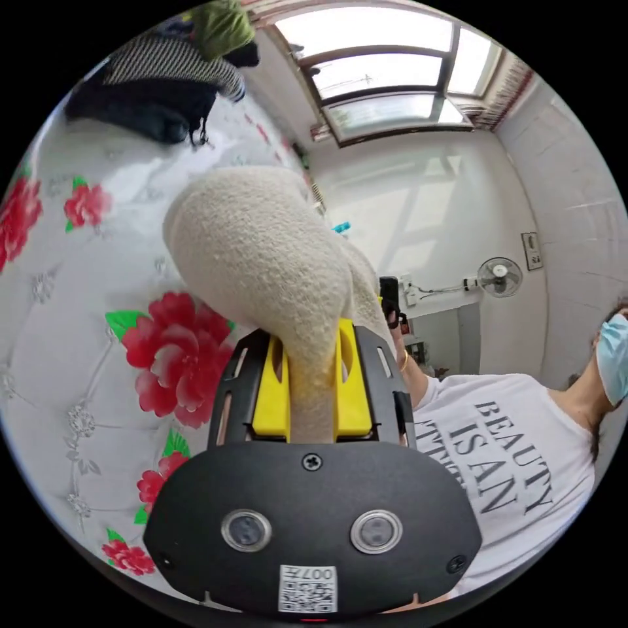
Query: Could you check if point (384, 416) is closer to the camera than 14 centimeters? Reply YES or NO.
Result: YES.
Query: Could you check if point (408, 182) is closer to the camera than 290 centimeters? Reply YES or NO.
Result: YES.
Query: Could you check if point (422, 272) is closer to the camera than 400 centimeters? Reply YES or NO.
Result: YES.
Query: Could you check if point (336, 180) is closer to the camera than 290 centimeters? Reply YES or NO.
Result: YES.
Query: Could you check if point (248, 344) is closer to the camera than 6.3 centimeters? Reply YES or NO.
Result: NO.
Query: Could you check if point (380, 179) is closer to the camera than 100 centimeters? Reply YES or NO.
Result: NO.
